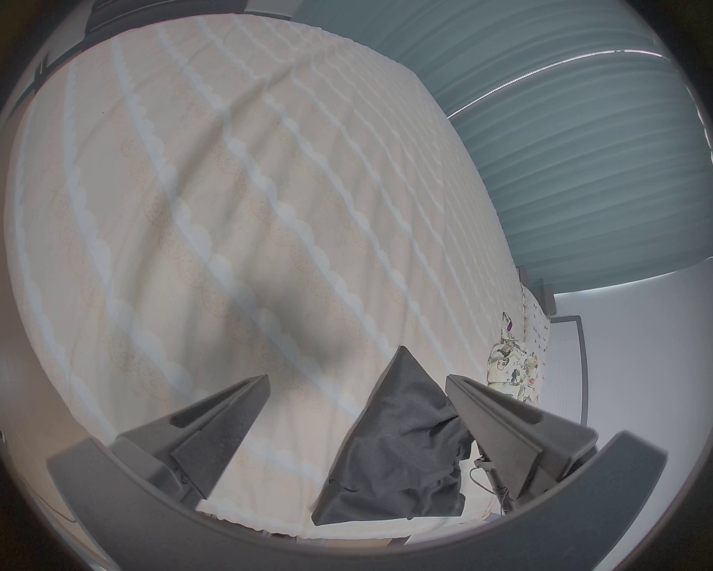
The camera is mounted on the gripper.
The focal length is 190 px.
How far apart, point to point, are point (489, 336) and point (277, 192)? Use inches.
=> 23.5in.
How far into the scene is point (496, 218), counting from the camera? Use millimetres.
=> 919mm.
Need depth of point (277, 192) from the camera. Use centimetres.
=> 16.2cm.
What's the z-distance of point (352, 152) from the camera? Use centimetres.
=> 23.2cm.
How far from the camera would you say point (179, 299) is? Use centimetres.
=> 10.3cm.
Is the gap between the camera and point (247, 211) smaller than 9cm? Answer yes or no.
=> No.
